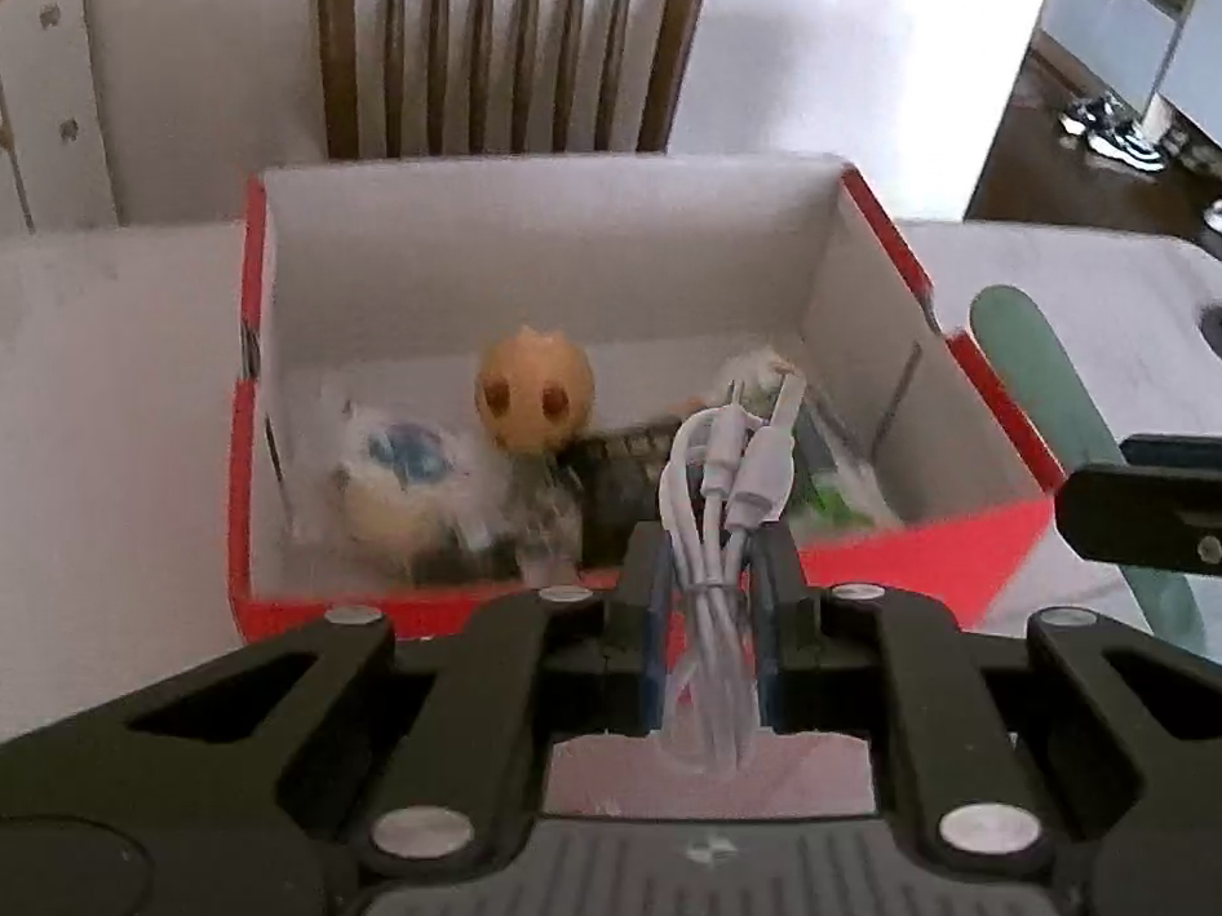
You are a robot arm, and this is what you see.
Which lies at a shorter distance from the camera: the red box or the orange ball?
1. the red box 2. the orange ball
Answer:
1.
Can you tell how far the wooden chair is from the camera?
1. 51.8 centimeters 2. 111.1 centimeters
Answer:
2.
Quick check: width of the orange ball?
1. 17.7 centimeters 2. 4.6 centimeters 3. 9.1 centimeters
Answer:
2.
Let me know the depth of the white table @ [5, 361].
1. 3.7 centimeters 2. 39.6 centimeters 3. 18.0 centimeters 4. 8.2 centimeters
Answer:
2.
